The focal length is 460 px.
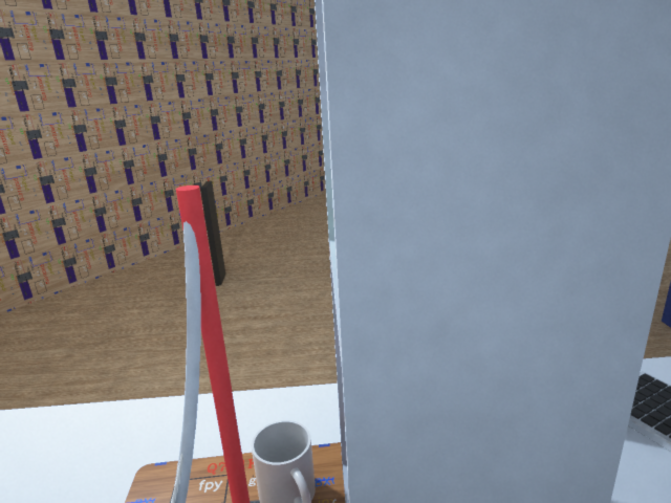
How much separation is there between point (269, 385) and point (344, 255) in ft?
5.408

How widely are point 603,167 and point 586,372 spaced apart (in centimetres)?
12.4

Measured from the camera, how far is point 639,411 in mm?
674

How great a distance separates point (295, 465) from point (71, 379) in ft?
5.622

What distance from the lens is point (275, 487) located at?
0.546 metres

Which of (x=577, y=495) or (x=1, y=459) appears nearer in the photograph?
(x=577, y=495)

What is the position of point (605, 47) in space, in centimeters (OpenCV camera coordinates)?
(12.3, -9.3, 20.8)

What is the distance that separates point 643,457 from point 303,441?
45.7 centimetres

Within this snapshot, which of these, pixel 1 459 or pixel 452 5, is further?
pixel 1 459

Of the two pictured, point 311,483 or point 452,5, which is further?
point 311,483

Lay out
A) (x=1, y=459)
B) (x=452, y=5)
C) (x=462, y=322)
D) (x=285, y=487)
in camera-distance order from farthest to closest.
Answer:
1. (x=1, y=459)
2. (x=285, y=487)
3. (x=462, y=322)
4. (x=452, y=5)

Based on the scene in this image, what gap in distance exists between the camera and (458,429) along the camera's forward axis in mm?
284

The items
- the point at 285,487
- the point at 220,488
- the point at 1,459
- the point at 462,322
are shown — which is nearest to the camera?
the point at 462,322

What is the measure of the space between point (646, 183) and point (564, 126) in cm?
5.6

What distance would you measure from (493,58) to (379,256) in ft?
0.352

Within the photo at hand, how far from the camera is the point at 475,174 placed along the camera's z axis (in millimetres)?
227

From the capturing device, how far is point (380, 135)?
0.715 feet

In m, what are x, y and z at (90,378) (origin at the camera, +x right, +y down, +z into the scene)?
(-1.003, 0.522, 1.880)

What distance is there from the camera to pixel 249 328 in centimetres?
219.3

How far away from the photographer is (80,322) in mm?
2337

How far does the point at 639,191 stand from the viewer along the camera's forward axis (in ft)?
0.767

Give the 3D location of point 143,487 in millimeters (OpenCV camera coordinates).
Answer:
(-256, 315, 611)

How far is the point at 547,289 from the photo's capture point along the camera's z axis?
25.2cm
